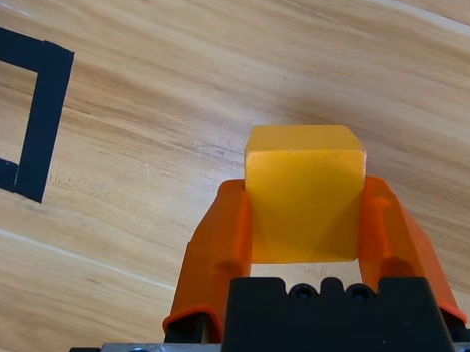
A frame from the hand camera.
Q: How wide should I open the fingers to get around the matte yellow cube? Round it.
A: To fit around the matte yellow cube, the fingers should spread 4 cm.
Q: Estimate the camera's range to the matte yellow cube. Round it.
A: The camera depth at the matte yellow cube is 13 cm.
